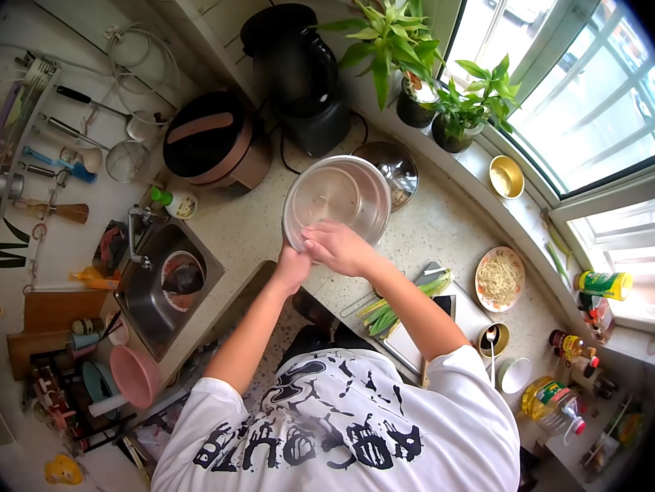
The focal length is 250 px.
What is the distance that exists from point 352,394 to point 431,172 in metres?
0.638

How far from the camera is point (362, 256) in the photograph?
437 millimetres

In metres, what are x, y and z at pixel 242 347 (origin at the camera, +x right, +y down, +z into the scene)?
(-0.146, 0.180, 0.403)

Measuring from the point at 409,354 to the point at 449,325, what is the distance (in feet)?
1.288

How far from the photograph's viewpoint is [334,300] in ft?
2.442

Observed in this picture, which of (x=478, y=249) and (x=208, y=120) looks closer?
(x=208, y=120)

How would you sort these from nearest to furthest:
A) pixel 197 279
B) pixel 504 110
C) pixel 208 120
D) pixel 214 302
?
pixel 504 110, pixel 208 120, pixel 214 302, pixel 197 279

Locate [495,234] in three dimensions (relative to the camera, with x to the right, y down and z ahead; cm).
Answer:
(53.8, -3.4, 67.9)

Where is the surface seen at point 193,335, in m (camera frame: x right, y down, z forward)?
(-0.486, 0.333, 0.794)

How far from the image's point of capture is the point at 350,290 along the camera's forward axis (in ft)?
2.428

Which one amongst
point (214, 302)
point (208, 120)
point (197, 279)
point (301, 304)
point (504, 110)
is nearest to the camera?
point (504, 110)

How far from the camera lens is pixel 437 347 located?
389 millimetres

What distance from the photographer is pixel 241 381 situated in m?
0.387

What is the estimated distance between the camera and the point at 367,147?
72.5cm

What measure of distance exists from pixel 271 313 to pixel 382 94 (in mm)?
445

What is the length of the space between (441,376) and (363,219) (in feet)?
1.168

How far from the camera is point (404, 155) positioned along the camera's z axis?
70.2 centimetres

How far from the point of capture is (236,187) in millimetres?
703

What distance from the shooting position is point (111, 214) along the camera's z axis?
68.4 cm

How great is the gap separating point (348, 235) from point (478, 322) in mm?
558

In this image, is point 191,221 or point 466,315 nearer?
point 466,315

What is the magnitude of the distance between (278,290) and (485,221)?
0.635m

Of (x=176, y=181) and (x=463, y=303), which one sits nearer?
(x=463, y=303)
